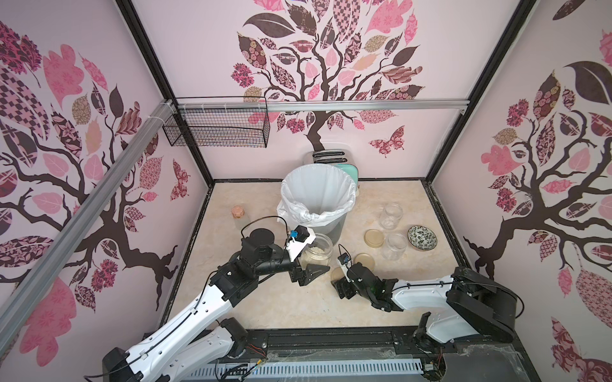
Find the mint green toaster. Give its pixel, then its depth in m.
(343, 159), 1.076 m
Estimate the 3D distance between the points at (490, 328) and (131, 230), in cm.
96.5
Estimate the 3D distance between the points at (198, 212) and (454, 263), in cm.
118.9
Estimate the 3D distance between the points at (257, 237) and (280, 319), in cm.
43.7
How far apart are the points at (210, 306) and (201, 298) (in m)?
0.027
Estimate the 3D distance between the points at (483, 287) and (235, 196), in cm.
103.9
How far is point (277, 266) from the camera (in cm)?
57.6
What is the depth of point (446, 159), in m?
1.142
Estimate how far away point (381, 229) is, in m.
1.040
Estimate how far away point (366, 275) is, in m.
0.674
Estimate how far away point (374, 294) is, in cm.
67.8
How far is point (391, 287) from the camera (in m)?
0.649
